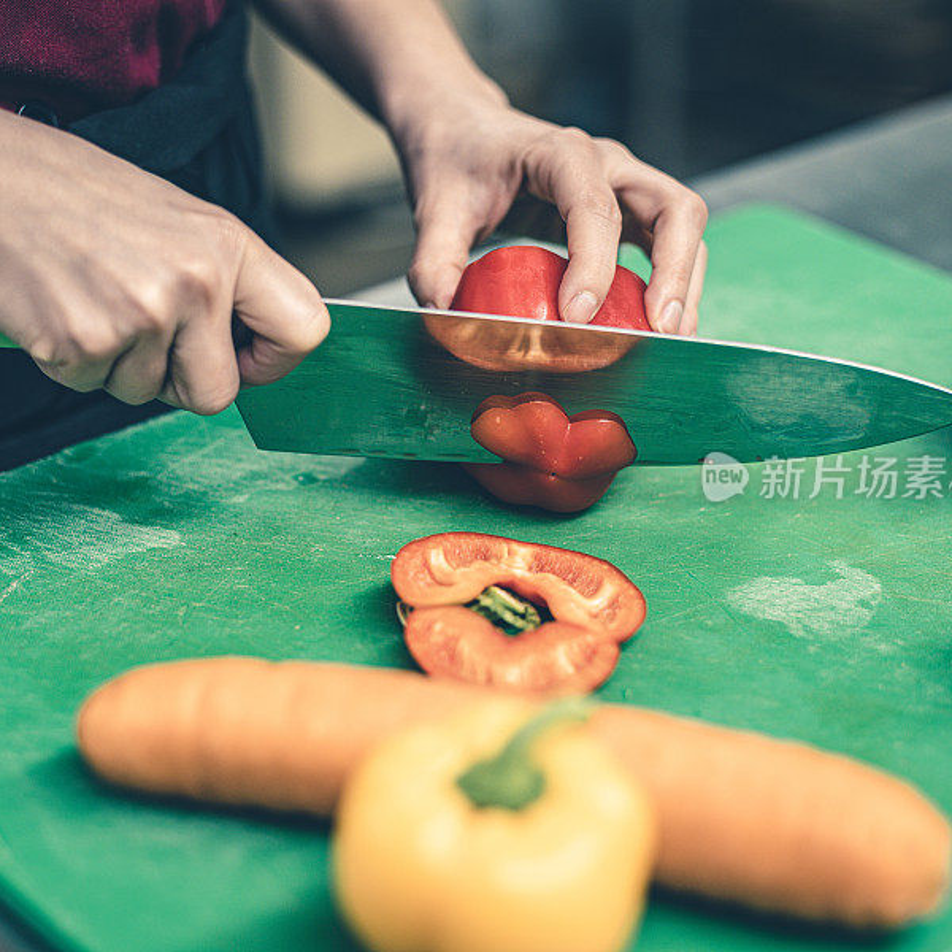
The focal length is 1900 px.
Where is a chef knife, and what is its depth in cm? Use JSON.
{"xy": [479, 360], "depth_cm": 60.7}
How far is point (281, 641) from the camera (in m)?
0.575
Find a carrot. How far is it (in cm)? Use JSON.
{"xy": [686, 771], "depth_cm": 47.3}
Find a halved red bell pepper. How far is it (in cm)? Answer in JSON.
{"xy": [513, 611], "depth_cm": 56.5}
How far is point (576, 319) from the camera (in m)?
0.608
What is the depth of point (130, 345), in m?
0.558
